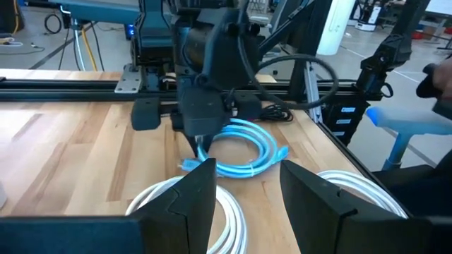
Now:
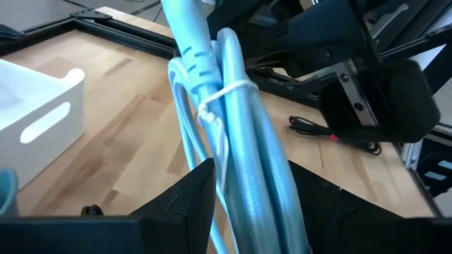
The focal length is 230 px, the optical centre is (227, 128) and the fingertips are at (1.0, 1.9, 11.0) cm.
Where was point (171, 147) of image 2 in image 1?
[107, 177]
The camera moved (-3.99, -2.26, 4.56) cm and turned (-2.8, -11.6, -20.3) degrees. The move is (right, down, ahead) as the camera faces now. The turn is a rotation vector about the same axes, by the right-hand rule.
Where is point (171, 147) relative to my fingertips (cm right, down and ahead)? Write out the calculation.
In image 1: (107, 177)
Lens distortion: small, but the shift is too small to rely on once the turn is undone
Depth by eye ≈ 31.5 cm
Right of the camera = (x − centre x) × depth / focal length = (171 − 227) × 31.5 / 230 = -7.7 cm
Down from the camera = (y − centre y) × depth / focal length = (147 − 128) × 31.5 / 230 = 2.6 cm
From the fingertips = (right, down, depth) − fingertips = (-7.7, 2.6, 31.5) − (1.0, 1.9, 11.0) = (-8.7, 0.7, 20.5) cm
Is that point where the fingertips would close? no
